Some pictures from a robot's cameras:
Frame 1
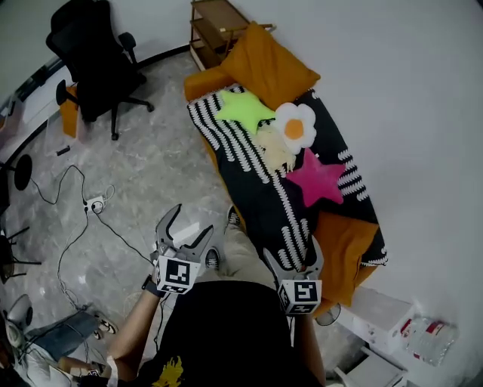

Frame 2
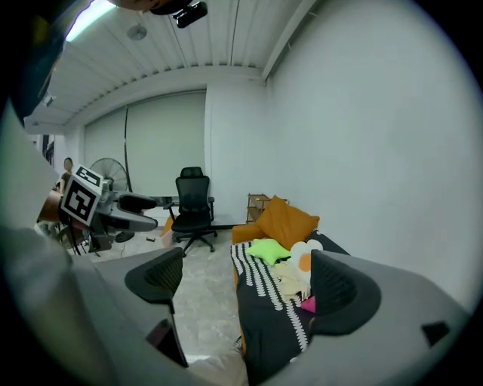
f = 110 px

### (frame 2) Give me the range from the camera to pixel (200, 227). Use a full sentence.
Pixel (200, 227) lies at roughly 145 cm from the camera.

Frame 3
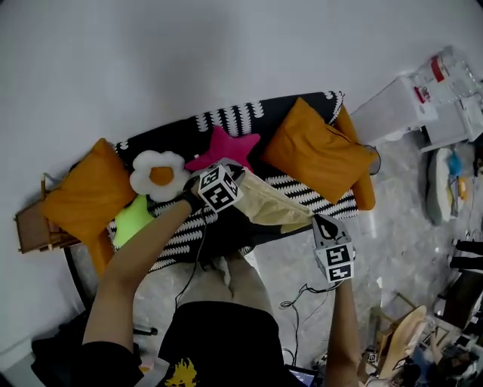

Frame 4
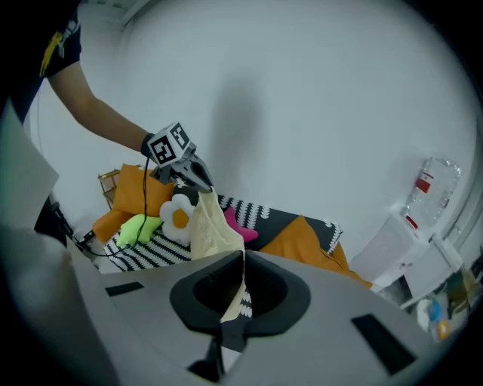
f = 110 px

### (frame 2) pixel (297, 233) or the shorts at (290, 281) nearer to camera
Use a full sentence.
In the comparison between pixel (297, 233) and the shorts at (290, 281), the closer to the camera is the shorts at (290, 281).

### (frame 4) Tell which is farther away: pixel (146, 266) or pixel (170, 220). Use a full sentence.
For pixel (146, 266) versus pixel (170, 220), the deeper object is pixel (170, 220).

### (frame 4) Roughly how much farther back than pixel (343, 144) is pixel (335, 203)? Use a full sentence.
The depth of pixel (335, 203) minus the depth of pixel (343, 144) comes out to 13 cm.

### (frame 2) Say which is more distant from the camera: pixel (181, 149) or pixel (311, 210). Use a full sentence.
When pixel (181, 149) and pixel (311, 210) are compared by camera distance, the farther is pixel (181, 149).

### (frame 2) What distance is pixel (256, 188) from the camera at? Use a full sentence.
Along the camera's viewing axis, pixel (256, 188) is 214 cm out.

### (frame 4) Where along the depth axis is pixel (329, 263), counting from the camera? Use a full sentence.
Relative to the camera, pixel (329, 263) sits at a depth of 49 cm.

